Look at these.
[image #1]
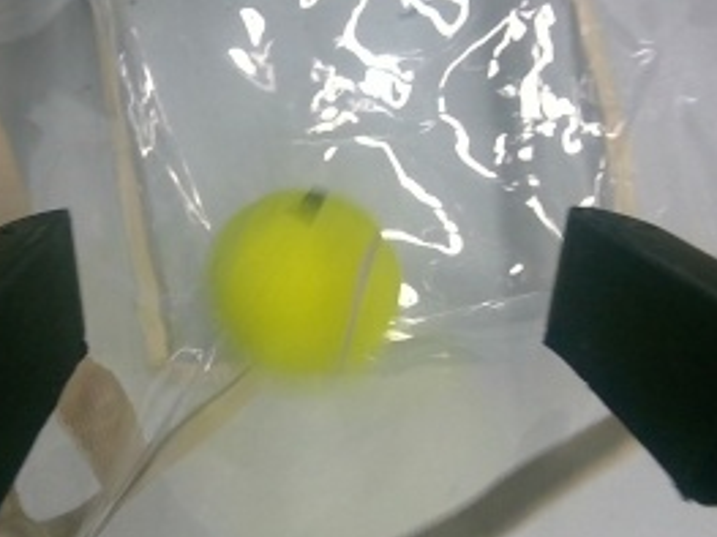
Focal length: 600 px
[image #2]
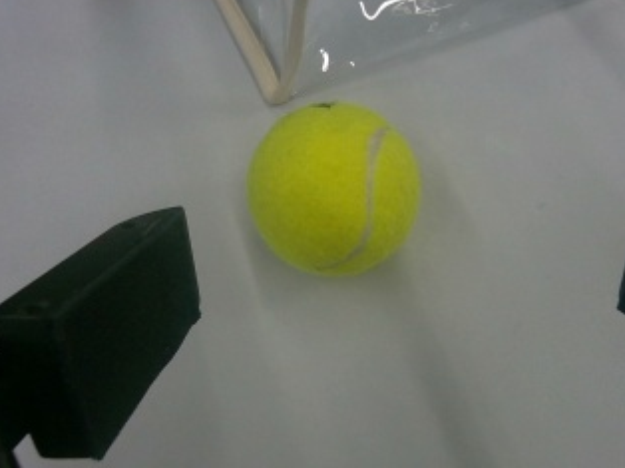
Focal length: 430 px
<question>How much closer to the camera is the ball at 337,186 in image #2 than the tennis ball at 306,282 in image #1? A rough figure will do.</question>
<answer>137 millimeters.</answer>
